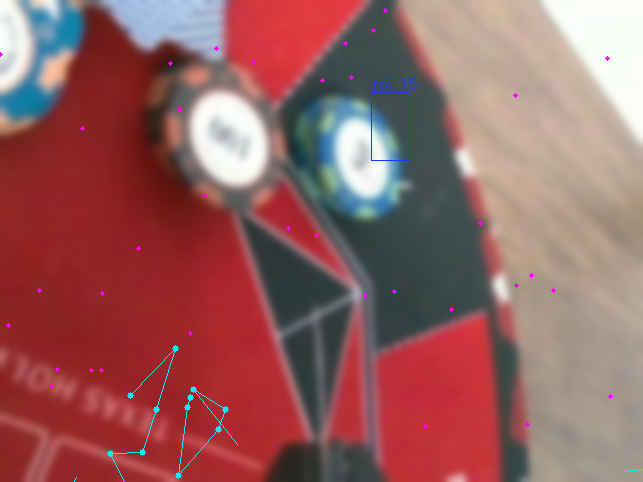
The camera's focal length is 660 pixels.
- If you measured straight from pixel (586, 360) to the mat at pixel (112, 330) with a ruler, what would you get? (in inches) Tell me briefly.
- They're about 11.2 inches apart.
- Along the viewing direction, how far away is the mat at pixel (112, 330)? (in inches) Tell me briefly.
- Estimated at 6.2 inches.
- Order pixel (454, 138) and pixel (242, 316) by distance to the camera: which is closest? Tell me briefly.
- Pixel (242, 316), it seems.
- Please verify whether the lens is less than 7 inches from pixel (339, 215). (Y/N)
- N
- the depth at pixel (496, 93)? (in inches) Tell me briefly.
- 13.0 inches.
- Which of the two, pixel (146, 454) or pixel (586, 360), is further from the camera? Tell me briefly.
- Pixel (586, 360) is deeper.
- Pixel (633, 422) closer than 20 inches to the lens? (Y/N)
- Y
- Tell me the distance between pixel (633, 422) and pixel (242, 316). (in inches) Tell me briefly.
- I'd say 12.1 inches.
